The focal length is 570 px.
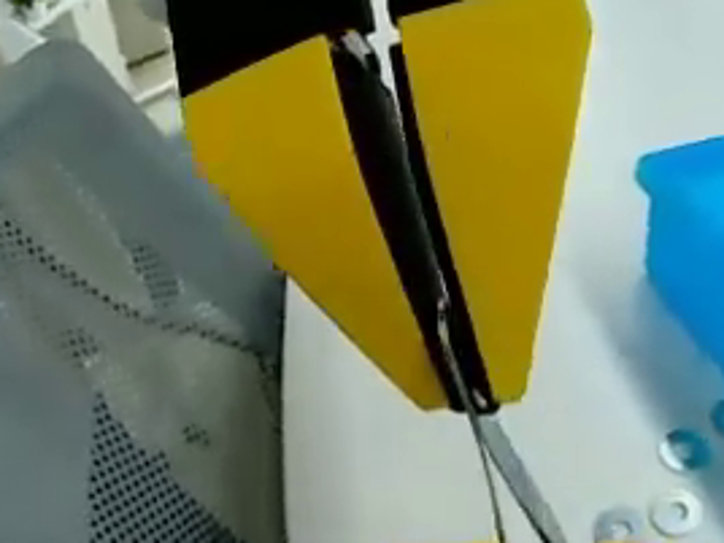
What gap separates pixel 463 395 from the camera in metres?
0.07

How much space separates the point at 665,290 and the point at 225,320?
0.19 metres

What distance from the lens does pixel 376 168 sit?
0.211 feet

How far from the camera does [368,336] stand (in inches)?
2.60

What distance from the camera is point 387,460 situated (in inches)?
7.48

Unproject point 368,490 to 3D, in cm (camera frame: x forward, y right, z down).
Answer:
(18.3, -0.1, 7.3)

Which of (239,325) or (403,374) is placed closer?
(403,374)

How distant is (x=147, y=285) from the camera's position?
0.24m

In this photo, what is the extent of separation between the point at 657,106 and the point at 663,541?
0.28 m

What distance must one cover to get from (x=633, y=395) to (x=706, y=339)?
3.5 centimetres

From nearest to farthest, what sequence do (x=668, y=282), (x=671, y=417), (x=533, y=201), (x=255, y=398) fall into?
(x=533, y=201) < (x=671, y=417) < (x=668, y=282) < (x=255, y=398)

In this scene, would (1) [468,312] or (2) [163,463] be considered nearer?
(1) [468,312]

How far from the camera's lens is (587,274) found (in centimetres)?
22.9

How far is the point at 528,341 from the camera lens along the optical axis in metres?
0.06

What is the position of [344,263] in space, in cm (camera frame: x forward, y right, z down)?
(6.4, -0.2, -0.1)

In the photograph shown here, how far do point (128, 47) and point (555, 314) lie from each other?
13.683 feet

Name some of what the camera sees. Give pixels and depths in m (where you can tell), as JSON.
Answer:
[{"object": "mesh chair", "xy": [22, 474]}, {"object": "tweezers", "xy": [530, 501]}, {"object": "washers", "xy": [676, 511], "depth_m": 0.144}]

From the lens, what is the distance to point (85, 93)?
22.3cm
